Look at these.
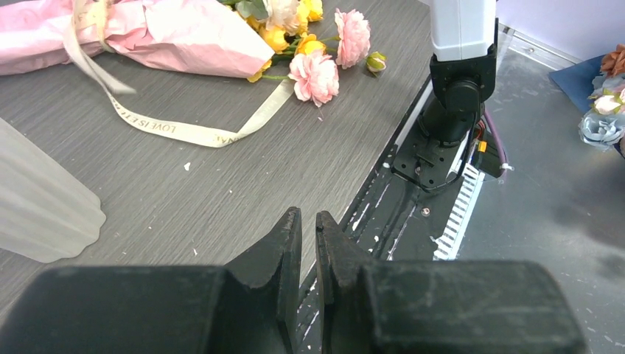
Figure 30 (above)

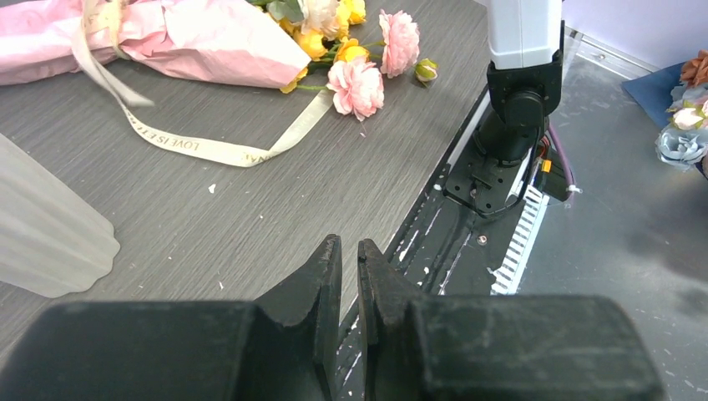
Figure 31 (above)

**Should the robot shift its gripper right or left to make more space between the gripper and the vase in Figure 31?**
right

